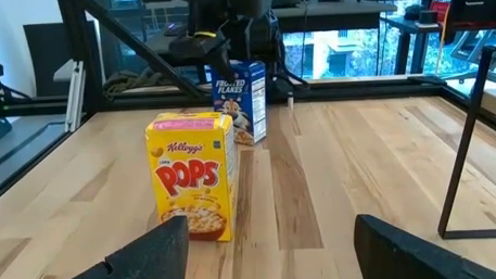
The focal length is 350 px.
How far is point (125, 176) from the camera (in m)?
0.496
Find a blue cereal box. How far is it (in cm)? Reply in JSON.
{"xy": [239, 96], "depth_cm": 53.7}
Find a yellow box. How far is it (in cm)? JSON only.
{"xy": [190, 147], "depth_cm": 31.7}
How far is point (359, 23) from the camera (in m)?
1.063
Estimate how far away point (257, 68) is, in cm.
52.3
